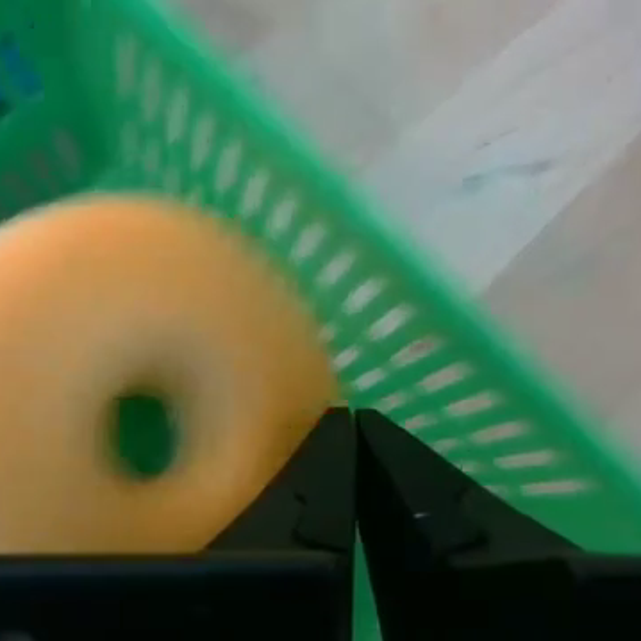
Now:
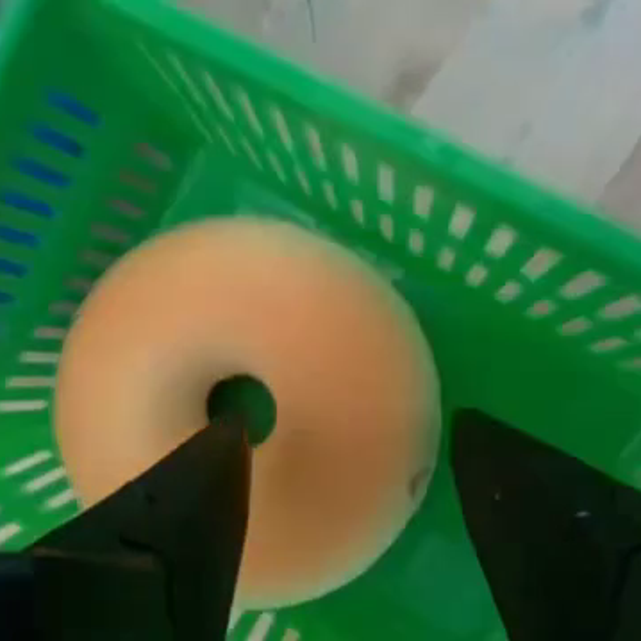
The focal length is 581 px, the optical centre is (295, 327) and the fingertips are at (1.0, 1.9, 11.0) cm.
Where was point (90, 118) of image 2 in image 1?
[29, 88]
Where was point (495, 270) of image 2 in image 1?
[367, 354]
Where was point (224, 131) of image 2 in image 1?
[155, 151]
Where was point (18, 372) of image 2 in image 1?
out of view
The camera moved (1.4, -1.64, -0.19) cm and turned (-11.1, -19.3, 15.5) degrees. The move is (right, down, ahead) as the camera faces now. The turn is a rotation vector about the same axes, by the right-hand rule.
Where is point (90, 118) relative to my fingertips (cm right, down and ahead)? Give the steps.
In image 1: (29, 88)
Lens distortion: small
Corrected for the turn = (29, 88) rotated by (11.1, 19.3, -15.5) degrees = (161, 36)
Parallax in y = 36 − 118 = -82 px
Pixels from centre = 36 − 327 = -291 px
Depth = (focal length × move down − pixels from centre × move ahead) ÷ parallax = (581 × (-1.64) − (-291) × (-0.19)) ÷ (-82) = (-952.84 − 55.29) ÷ (-82) = -1008.13 ÷ (-82) = 12.3 cm
Right of the camera = (x − centre x) × depth ÷ focal length = (90 − 295) × 12.3 ÷ 581 = -4.3 cm
Down from the camera = (y − centre y) × depth ÷ focal length = (118 − 327) × 12.3 ÷ 581 = -4.4 cm
Offset = (right, down, depth) − fingertips = (-4.3, -4.4, 12.3) − (1.0, 1.9, 11.0) = (-5.3, -6.3, 1.3) cm
Would the fingertips close on that exact spot? no
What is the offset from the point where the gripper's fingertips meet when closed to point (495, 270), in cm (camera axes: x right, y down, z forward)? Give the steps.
In image 1: (367, 354)
Lens distortion: small
Corrected for the turn = (367, 354) rotated by (11.1, 19.3, -15.5) degrees = (573, 186)
Parallax in y = 186 − 270 = -84 px
Pixels from centre = 186 − 327 = -141 px
Depth = (focal length × move down − pixels from centre × move ahead) ÷ parallax = (581 × (-1.64) − (-141) × (-0.19)) ÷ (-84) = (-952.84 − 26.79) ÷ (-84) = -979.63 ÷ (-84) = 11.7 cm
Right of the camera = (x − centre x) × depth ÷ focal length = (495 − 295) × 11.7 ÷ 581 = 4.0 cm
Down from the camera = (y − centre y) × depth ÷ focal length = (270 − 327) × 11.7 ÷ 581 = -1.1 cm
Offset = (right, down, depth) − fingertips = (4.0, -1.1, 11.7) − (1.0, 1.9, 11.0) = (3.0, -3.0, 0.7) cm
Would the fingertips close on that exact spot? no
